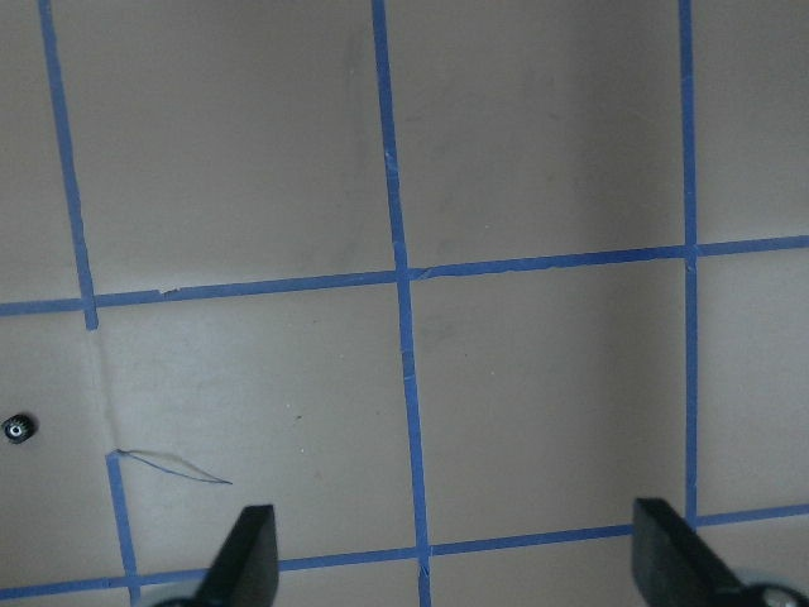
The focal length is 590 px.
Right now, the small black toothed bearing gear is 17.5 inches from the gripper tips.
